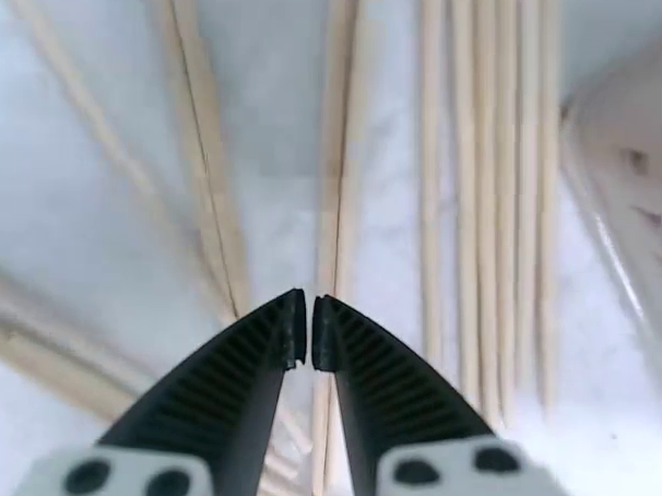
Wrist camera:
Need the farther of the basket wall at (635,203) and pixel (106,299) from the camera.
pixel (106,299)
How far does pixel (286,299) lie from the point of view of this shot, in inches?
approx. 5.2 inches
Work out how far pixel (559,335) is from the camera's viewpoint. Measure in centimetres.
approx. 16.8 centimetres
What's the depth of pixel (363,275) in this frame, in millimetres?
approx. 162 millimetres
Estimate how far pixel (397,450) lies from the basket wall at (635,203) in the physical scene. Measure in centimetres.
approx. 10.8 centimetres
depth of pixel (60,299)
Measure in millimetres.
approx. 163 millimetres
